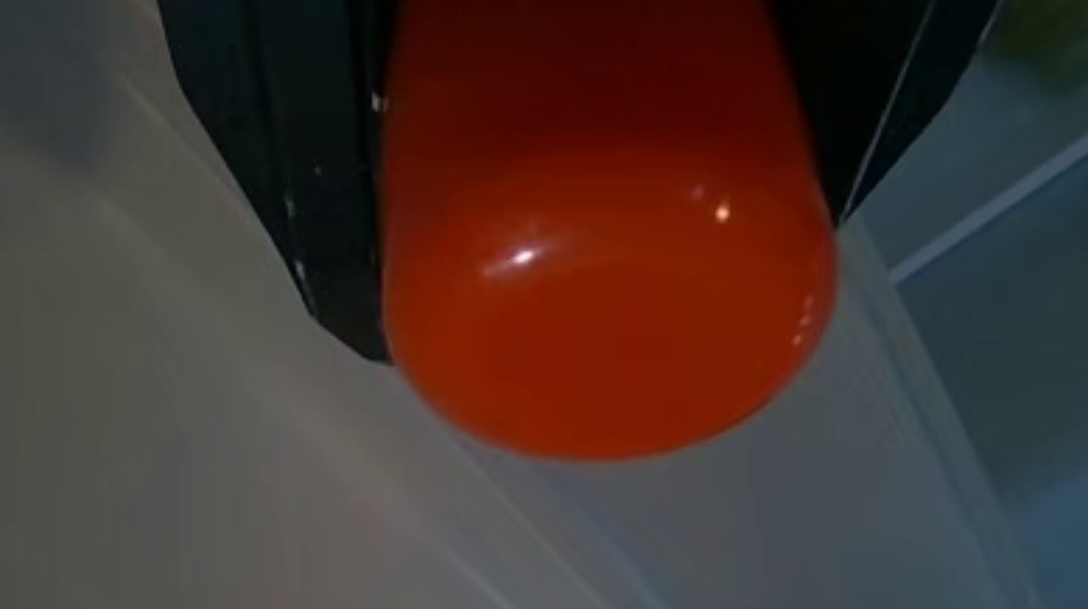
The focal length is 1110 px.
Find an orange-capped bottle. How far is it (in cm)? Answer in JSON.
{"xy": [602, 169], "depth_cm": 6.2}
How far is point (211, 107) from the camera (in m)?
0.075
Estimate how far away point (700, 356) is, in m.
0.069
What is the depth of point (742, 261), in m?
0.063
